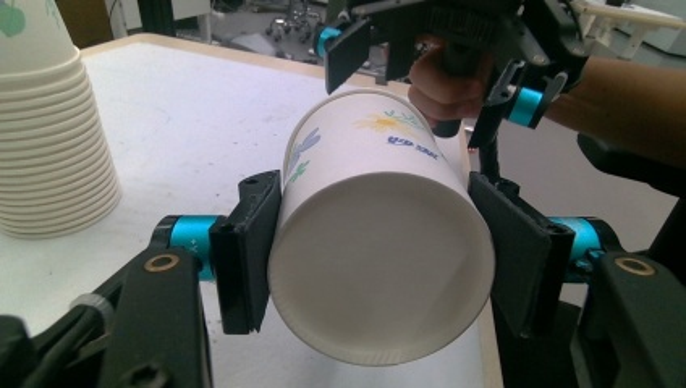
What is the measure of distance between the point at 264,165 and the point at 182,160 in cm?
7.1

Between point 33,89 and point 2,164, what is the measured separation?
0.045 metres

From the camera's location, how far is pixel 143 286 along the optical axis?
0.059m

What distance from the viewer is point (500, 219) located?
0.080 metres

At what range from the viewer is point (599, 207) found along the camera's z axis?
135.4 centimetres

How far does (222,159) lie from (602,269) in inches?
11.88

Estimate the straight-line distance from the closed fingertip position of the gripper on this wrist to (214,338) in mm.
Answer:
124

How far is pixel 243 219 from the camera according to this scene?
7.3cm

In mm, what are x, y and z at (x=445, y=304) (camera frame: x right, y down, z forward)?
(23, 25, 80)

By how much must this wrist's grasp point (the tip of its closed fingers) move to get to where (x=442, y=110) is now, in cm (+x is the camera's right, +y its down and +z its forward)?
(5.9, -6.5, 12.8)

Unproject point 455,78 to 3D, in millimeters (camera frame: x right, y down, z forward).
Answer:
(74, -76, 231)

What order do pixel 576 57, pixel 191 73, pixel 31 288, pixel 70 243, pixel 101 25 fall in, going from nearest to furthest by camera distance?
pixel 576 57 < pixel 31 288 < pixel 70 243 < pixel 191 73 < pixel 101 25

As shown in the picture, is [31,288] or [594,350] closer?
[594,350]

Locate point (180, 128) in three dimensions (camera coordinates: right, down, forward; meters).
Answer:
(-0.163, -0.065, 0.351)

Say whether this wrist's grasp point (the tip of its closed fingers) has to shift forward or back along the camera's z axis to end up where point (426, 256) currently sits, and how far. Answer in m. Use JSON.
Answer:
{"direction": "back", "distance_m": 0.037}

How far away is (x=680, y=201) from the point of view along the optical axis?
1.259 ft

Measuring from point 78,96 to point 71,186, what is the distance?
0.182 feet

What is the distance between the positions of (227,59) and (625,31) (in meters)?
3.610

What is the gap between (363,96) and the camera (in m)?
0.130

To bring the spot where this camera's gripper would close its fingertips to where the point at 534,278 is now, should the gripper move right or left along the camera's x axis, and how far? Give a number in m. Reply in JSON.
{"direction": "right", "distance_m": 0.028}

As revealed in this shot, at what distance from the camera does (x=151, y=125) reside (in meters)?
0.347

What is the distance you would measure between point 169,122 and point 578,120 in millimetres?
382

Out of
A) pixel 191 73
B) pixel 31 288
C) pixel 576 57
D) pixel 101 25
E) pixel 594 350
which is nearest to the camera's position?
pixel 594 350

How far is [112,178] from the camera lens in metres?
0.246

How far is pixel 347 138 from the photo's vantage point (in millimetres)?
90

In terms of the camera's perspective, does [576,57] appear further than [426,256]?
Yes

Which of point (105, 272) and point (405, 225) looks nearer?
point (405, 225)
